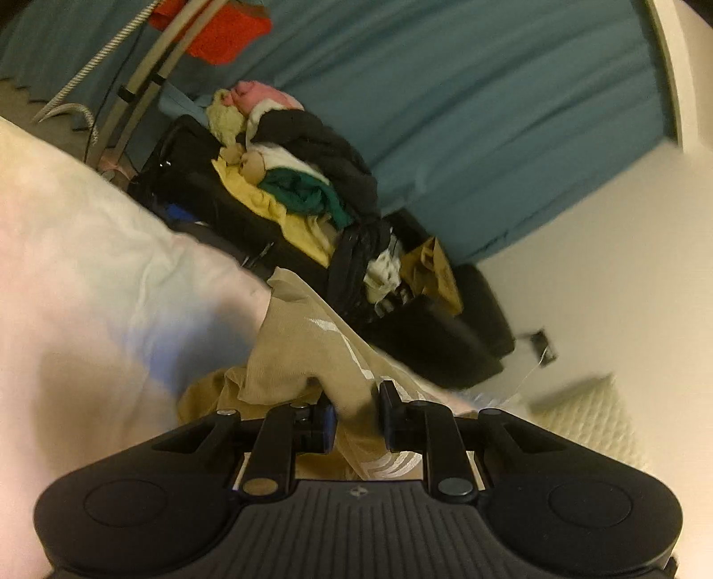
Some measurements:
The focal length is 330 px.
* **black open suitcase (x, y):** x=249, y=214
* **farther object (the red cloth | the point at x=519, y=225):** The point at x=519, y=225.
